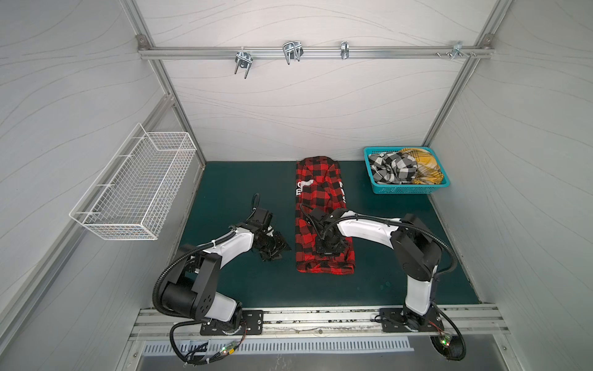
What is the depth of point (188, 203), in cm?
112.9
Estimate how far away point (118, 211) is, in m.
0.66
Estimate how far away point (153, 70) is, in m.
0.87
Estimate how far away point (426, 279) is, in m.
0.50
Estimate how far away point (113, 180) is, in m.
0.64
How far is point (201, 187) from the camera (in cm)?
113.9
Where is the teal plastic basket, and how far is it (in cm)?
(368, 150), 117.1 cm
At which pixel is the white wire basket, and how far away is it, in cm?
(138, 196), 70.0 cm
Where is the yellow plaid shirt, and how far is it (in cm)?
(428, 171), 105.2 cm
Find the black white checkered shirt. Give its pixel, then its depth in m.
(390, 167), 1.115 m
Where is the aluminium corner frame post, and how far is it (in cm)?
(157, 65), 85.7 cm
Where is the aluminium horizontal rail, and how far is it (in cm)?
(141, 54), 80.0 cm
